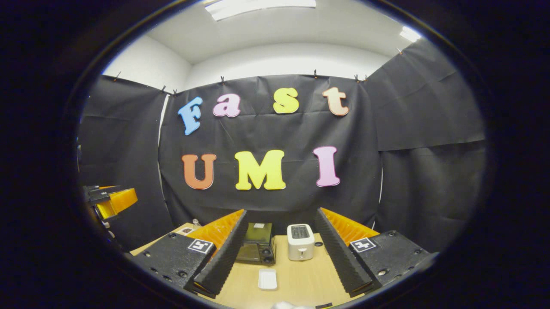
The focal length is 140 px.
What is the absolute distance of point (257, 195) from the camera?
912mm

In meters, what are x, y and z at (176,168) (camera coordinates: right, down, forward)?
(-0.828, 0.107, 0.919)

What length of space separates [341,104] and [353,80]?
418 mm

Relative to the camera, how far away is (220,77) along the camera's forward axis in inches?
41.87

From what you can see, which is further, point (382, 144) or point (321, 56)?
point (321, 56)

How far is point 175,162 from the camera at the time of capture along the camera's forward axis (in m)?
0.922

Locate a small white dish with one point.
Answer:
(267, 279)

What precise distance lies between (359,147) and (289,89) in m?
0.738

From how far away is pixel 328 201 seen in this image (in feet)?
2.854

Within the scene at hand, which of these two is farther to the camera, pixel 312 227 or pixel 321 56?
pixel 321 56

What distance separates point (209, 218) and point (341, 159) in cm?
111.6

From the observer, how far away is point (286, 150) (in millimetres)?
942

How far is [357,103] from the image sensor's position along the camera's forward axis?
0.924 m

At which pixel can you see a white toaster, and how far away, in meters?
(300, 242), 0.492 meters

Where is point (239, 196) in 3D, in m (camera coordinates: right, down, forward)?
(-0.261, 0.311, 0.916)

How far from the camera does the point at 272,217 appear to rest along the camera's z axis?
2.894ft

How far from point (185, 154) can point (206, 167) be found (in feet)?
0.778

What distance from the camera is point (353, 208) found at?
2.773 ft
